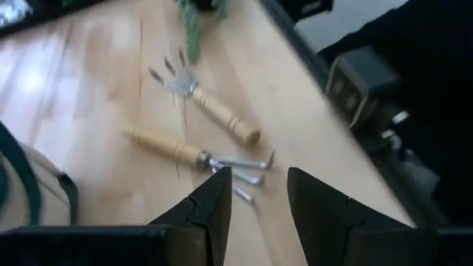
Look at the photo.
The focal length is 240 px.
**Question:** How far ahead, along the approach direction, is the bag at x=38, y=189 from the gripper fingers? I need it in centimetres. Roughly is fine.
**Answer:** 4 centimetres

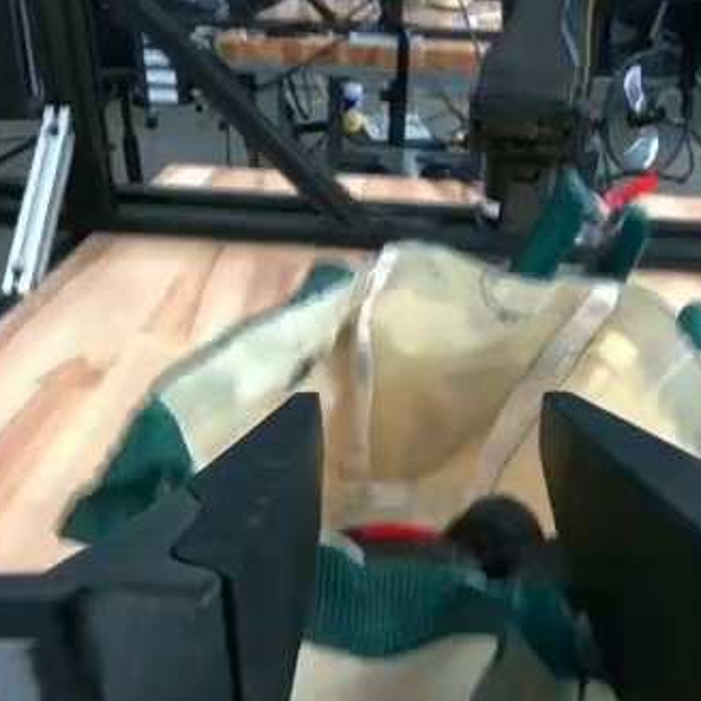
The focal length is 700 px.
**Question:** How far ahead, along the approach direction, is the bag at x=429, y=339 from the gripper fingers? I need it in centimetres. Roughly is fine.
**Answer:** 14 centimetres

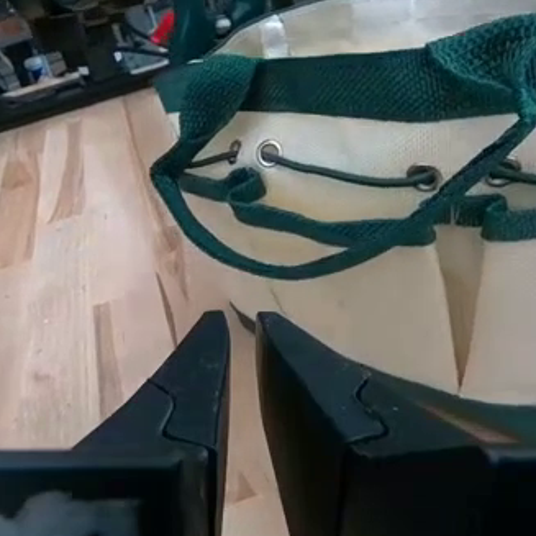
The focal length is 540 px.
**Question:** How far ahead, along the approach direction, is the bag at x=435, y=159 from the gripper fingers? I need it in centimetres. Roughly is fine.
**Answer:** 4 centimetres

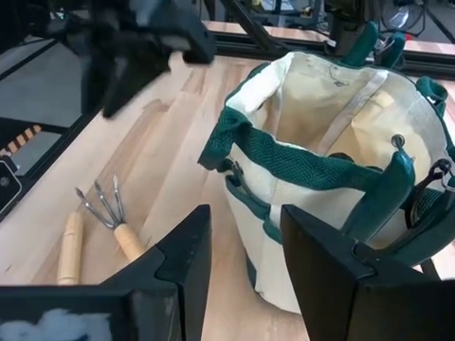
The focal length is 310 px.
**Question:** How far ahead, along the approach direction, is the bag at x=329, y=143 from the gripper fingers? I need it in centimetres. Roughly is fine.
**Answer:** 21 centimetres

